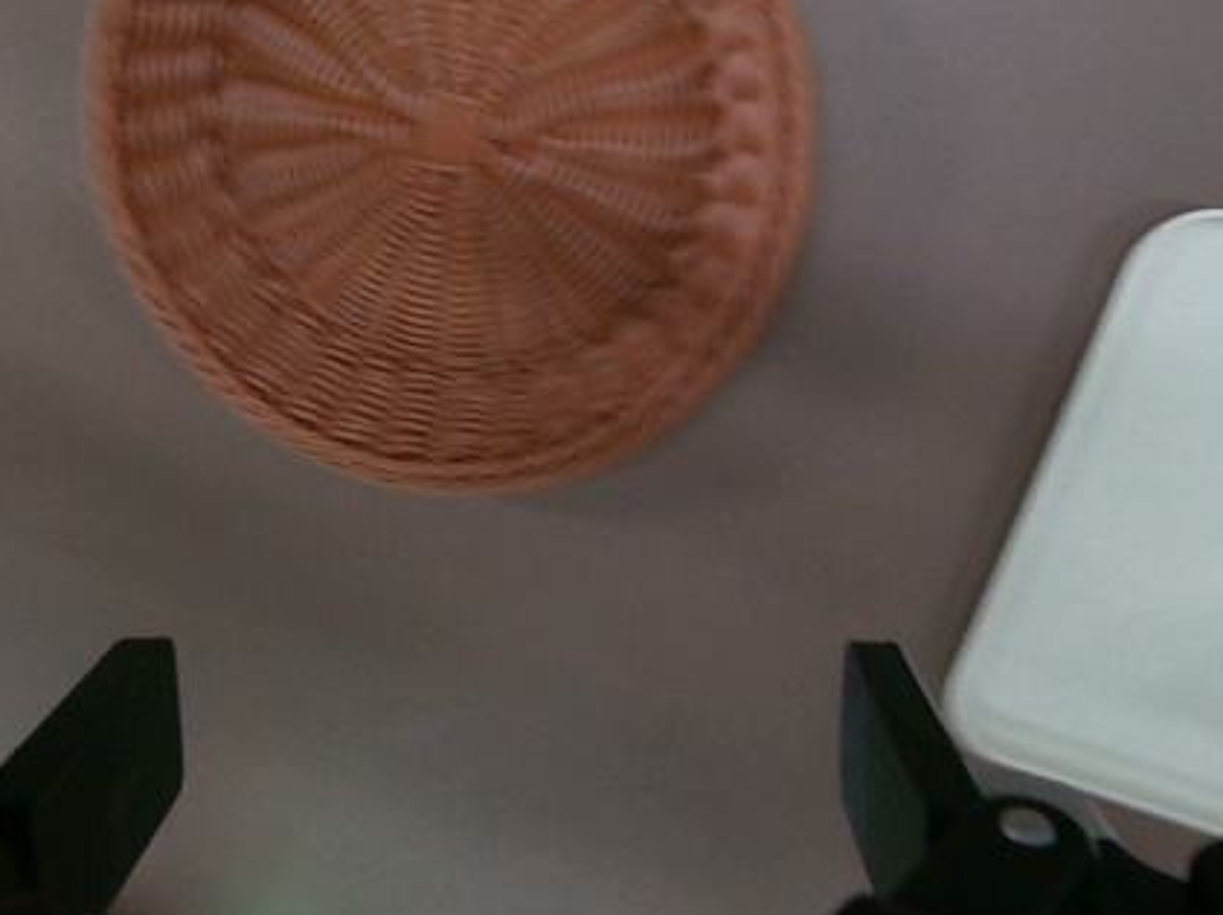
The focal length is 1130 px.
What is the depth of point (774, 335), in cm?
48.9
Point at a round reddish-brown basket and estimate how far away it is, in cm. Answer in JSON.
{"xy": [451, 82], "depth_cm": 47.1}
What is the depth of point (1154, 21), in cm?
43.7
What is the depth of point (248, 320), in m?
0.493
